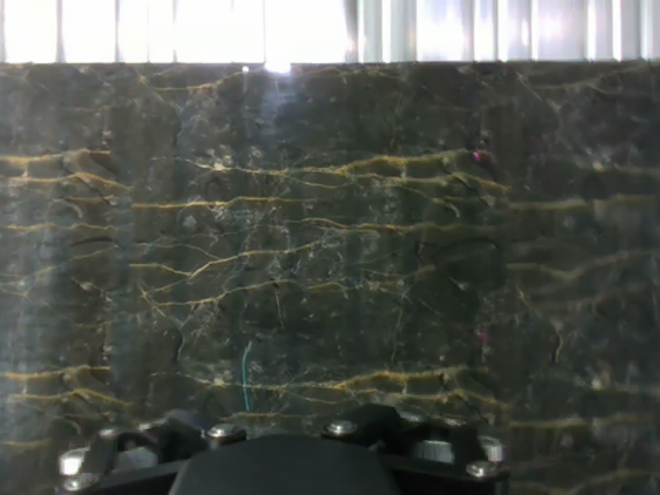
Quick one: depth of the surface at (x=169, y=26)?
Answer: ~418 mm
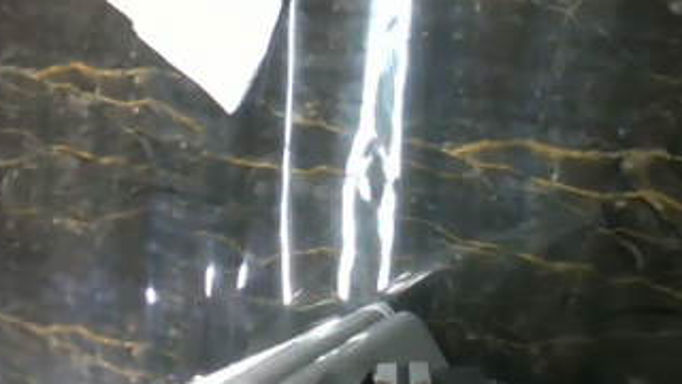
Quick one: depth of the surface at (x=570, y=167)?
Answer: ~369 mm
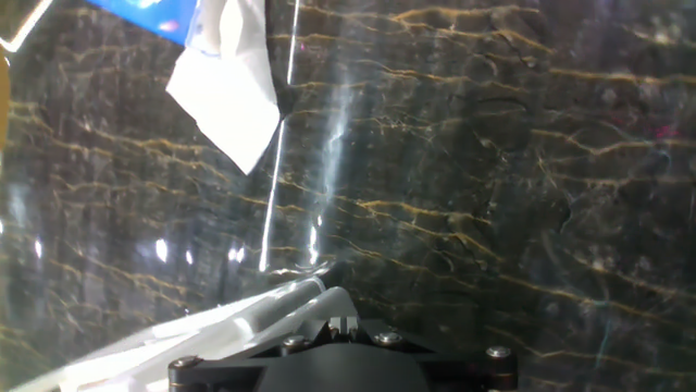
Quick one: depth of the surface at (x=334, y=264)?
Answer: ~418 mm
